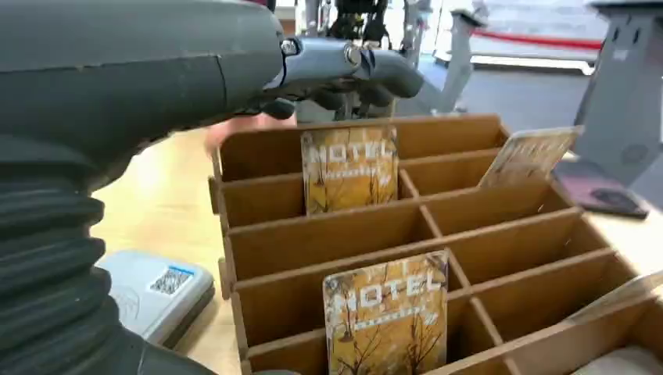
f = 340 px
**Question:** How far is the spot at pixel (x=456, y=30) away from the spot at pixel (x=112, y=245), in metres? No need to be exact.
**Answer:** About 2.5 m.

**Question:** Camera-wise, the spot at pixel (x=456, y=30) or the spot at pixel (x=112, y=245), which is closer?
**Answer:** The spot at pixel (x=112, y=245).

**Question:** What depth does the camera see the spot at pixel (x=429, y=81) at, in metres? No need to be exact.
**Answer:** About 3.5 m.

